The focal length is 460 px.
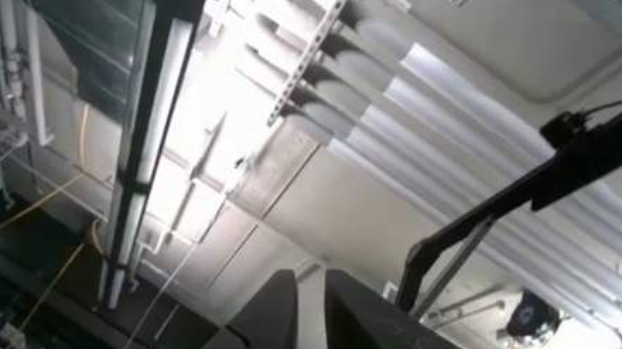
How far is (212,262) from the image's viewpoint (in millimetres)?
4304

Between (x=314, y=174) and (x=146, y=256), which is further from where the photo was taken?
(x=146, y=256)

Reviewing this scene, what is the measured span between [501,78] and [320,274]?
234.2 cm

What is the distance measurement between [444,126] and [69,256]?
14.699 feet

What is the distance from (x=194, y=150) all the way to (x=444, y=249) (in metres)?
2.56

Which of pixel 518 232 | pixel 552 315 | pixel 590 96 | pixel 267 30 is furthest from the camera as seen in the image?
pixel 552 315

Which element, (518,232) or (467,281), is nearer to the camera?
(518,232)

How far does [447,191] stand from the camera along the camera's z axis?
2.08 metres

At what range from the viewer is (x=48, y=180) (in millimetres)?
4390

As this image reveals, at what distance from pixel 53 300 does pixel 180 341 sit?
1.46 metres

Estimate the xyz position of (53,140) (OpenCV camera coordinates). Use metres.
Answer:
(-2.263, -0.300, 3.856)

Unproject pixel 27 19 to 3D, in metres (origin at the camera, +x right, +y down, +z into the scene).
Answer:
(-1.863, -1.023, 2.925)

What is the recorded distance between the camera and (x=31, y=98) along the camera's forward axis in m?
3.39

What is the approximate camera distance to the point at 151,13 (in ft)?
5.24

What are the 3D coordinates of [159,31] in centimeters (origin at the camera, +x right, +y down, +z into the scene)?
(-54.5, -50.8, 163.3)

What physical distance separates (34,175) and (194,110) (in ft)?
8.25

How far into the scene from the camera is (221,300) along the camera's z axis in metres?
4.77

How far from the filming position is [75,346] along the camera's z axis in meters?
4.52

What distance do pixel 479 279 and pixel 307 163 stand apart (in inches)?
55.45

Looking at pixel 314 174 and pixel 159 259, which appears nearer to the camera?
pixel 314 174

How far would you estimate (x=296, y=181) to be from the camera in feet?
10.16

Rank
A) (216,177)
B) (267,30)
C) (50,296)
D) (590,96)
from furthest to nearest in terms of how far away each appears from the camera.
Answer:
(50,296), (216,177), (267,30), (590,96)

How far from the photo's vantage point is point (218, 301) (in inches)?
190.00
